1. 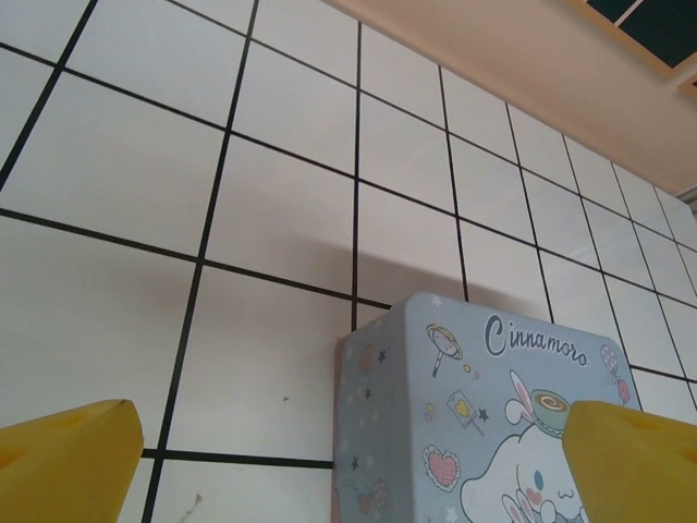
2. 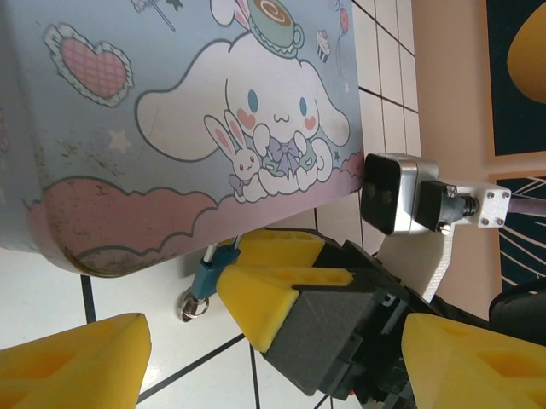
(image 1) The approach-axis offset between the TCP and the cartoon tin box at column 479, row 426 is 7.2 centimeters.
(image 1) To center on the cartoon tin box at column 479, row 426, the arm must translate right.
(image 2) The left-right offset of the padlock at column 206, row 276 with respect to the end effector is 3.5 centimeters to the left.
